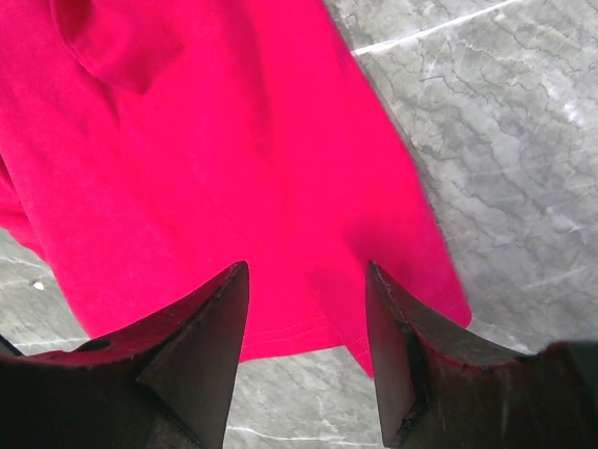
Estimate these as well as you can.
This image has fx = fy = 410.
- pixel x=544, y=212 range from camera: 0.172 meters.
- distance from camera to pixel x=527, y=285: 0.189 meters.
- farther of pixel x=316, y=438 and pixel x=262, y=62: Pixel x=316, y=438.
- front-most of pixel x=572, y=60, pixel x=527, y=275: Pixel x=572, y=60.
